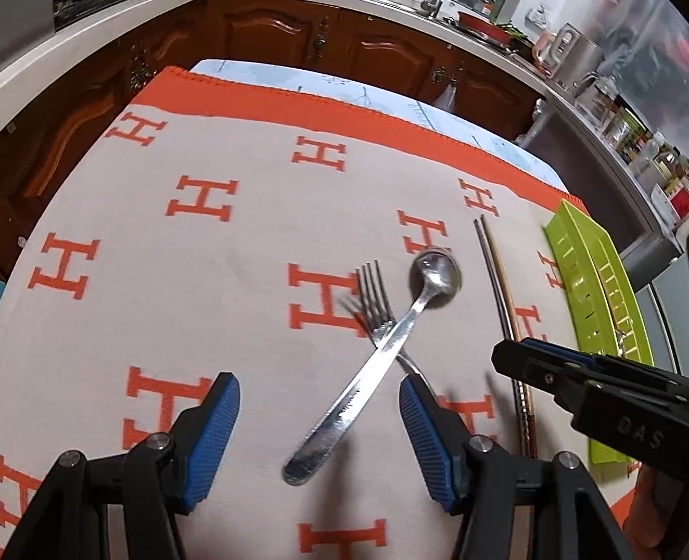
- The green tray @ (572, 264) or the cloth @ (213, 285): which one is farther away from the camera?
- the green tray
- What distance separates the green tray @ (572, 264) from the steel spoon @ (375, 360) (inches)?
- about 10.6 in
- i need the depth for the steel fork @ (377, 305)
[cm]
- about 20.5 cm
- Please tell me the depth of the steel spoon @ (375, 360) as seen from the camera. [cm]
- about 18.3 cm
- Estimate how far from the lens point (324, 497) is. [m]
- about 0.133 m
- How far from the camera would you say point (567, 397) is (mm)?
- about 140 mm
